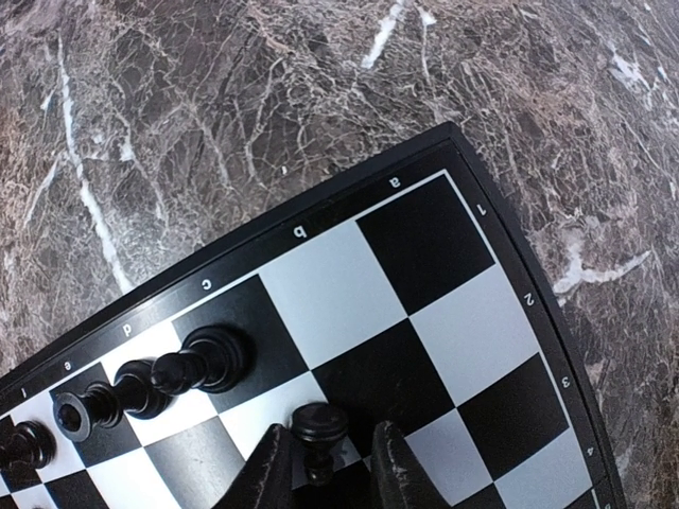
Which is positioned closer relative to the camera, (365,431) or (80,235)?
(365,431)

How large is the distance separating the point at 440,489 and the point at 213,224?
0.116 m

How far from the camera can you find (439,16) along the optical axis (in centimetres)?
13.2

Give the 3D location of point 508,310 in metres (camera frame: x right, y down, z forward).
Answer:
(0.054, 0.017, 0.100)

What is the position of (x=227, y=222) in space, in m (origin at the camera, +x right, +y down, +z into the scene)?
(-0.036, -0.012, 0.123)

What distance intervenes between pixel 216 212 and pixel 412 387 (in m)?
0.087

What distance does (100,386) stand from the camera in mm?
75

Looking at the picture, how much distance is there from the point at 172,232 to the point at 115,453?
82 mm

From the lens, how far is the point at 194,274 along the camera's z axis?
10.4cm

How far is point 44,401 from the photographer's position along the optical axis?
0.327 ft

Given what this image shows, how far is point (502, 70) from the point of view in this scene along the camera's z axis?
0.419 ft

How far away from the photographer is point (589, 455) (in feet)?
0.302

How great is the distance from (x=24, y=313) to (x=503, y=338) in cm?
18.9

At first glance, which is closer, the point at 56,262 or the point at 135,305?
the point at 135,305

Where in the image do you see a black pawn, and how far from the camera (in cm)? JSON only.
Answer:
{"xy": [319, 429], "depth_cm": 8.8}

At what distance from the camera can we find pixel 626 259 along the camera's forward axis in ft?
0.380

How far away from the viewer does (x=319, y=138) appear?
0.126 meters

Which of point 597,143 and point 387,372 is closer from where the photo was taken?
point 387,372
